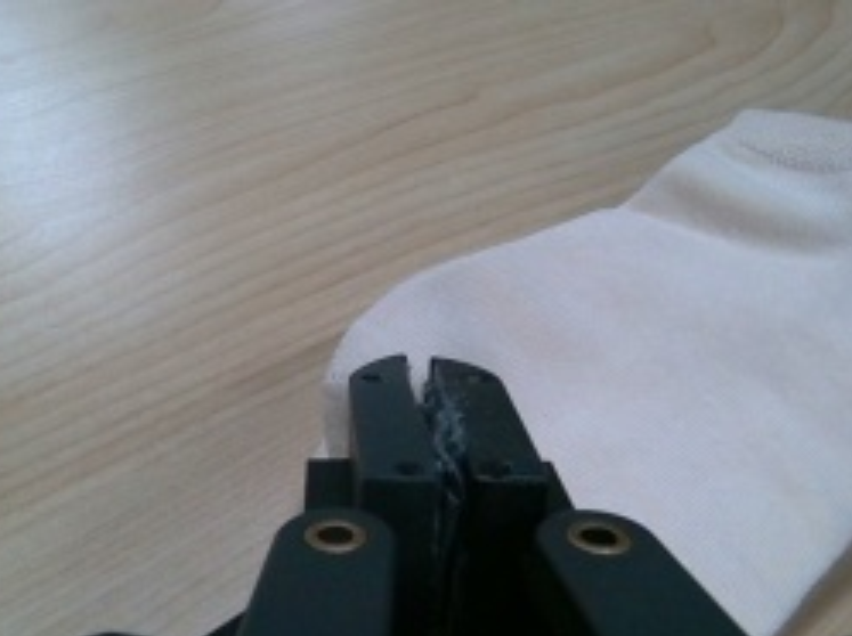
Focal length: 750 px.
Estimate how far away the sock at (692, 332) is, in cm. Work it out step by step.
True size ≈ 8.3 cm
Opposite edges: (608, 213), (843, 545)
Apparent size = √((843 − 608)² + (545 − 213)²) = 407 px
Depth = focal length × true size ÷ apparent size = 750 × 8.3 ÷ 407 = 15.3 cm
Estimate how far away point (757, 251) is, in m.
0.163
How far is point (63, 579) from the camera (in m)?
0.140
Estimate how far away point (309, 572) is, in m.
0.070
